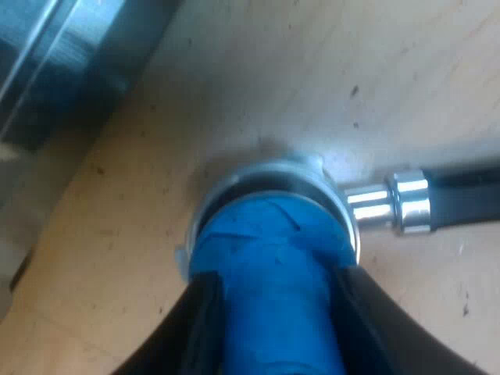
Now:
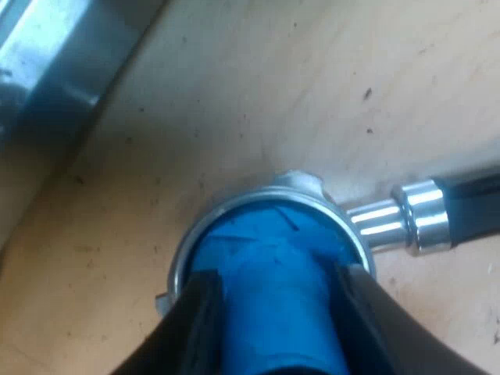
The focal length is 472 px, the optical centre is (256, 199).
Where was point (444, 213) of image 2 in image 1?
[427, 201]
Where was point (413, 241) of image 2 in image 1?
[398, 224]
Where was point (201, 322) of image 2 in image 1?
on the gripper
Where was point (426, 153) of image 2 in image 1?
[415, 149]
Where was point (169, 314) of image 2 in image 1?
on the gripper
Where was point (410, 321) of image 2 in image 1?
on the gripper
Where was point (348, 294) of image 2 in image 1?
on the gripper
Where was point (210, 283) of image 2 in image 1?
on the gripper
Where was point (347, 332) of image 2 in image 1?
on the gripper
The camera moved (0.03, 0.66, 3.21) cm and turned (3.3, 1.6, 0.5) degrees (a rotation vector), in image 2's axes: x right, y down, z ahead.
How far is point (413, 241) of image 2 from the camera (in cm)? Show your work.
Match in image 1: (398, 224)
Lens distortion: small
Without the rotation = (398, 224) rotated by (-3.3, -1.6, -0.5) degrees = (385, 250)
Parallax in x = 385 − 413 = -28 px
Pixels from centre = 385 − 256 = 129 px
Depth = (focal length × move right − pixels from centre × move ahead) / parallax = (472 × 0.03 − 129 × 3.21) / (-28) = (14.16 − 414.09) / (-28) = -399.93 / (-28) = 14.3 cm
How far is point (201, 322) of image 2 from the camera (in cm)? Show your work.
Match in image 1: it moves with the camera, so can't triangulate
Depth ≈ 9.3 cm
